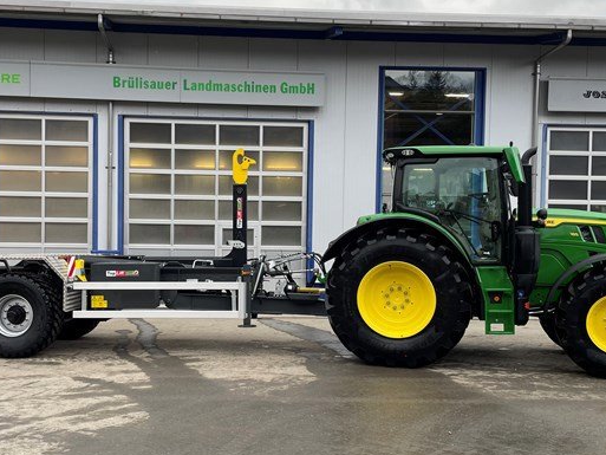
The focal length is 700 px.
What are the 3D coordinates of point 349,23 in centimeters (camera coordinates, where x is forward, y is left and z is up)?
(1225, -79, 355)

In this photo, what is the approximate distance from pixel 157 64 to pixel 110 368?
6922mm

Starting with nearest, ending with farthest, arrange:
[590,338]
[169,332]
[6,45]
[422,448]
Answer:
1. [422,448]
2. [590,338]
3. [169,332]
4. [6,45]

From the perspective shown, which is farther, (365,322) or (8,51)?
(8,51)

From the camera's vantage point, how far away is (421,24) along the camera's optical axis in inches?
483

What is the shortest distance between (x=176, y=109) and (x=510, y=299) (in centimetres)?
753

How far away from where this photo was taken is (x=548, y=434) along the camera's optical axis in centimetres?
535

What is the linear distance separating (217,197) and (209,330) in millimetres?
3393

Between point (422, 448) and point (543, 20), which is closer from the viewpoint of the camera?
point (422, 448)

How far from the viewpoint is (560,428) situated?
18.1 feet

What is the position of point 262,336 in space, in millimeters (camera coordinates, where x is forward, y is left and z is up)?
(9820, 573, -1538)

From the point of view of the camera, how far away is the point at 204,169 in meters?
12.9

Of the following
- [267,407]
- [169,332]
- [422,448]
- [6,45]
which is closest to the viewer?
[422,448]

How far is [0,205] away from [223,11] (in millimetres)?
5336

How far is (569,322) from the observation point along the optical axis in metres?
7.19

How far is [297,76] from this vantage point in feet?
41.9

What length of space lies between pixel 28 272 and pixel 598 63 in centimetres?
1087

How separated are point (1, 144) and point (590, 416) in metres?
10.7

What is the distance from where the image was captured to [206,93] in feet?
41.5

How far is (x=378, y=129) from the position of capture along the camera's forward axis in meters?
13.1

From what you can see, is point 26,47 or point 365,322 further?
point 26,47

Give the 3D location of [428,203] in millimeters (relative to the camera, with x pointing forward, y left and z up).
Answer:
(7969, -1401, 265)

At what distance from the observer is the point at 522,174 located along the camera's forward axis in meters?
7.58
